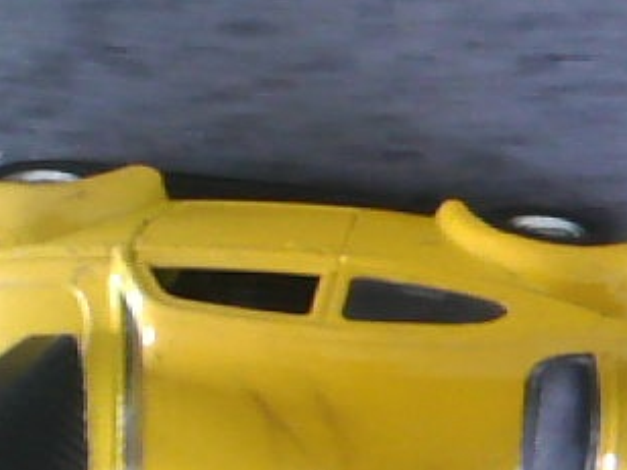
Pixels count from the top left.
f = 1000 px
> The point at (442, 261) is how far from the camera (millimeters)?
That's 120 mm.
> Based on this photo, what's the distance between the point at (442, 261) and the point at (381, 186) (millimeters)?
Somewhere around 24 mm.
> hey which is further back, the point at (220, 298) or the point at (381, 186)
The point at (381, 186) is farther.
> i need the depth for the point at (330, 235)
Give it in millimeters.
Looks like 123 mm.
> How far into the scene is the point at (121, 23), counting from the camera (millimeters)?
137 mm or so.
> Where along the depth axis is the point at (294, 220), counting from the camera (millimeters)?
Estimated at 126 mm.
